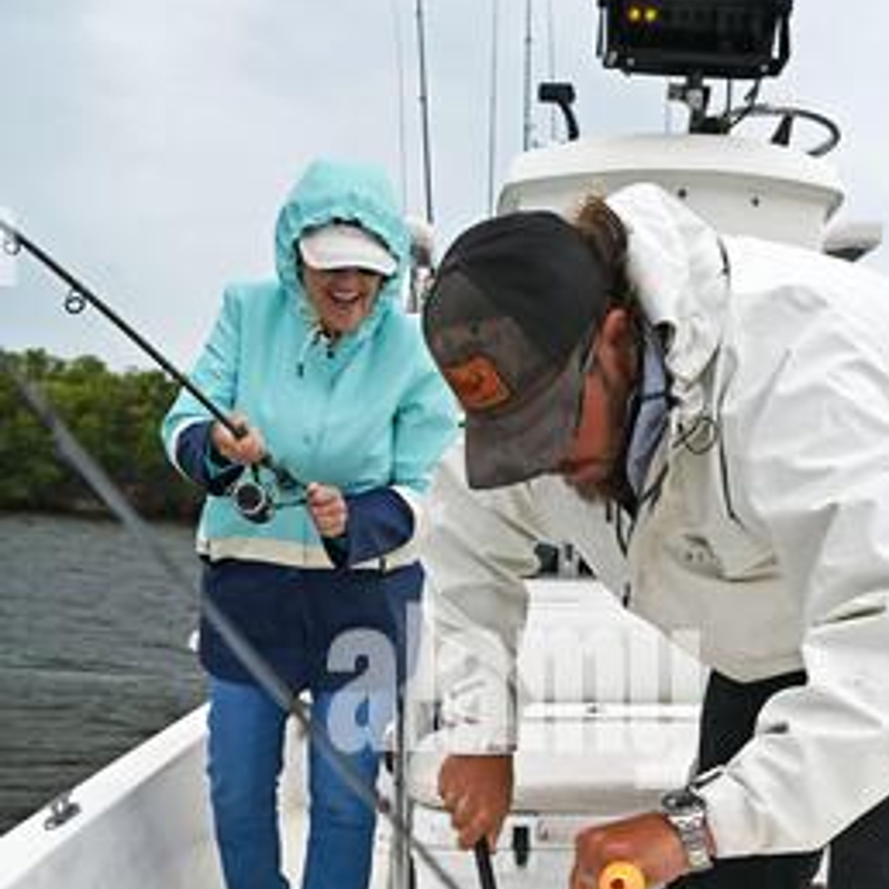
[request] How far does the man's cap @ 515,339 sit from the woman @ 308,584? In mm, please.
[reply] Around 1274 mm.
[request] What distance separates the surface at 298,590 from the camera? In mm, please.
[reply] Approximately 3340 mm.
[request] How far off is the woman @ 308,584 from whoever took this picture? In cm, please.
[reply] It's 334.2 cm away.
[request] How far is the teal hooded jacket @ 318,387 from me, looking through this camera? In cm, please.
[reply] Looks like 325.5 cm.
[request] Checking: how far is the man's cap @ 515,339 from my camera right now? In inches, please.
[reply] 83.8 in from the camera.
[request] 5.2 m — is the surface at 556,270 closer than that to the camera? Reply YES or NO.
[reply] YES
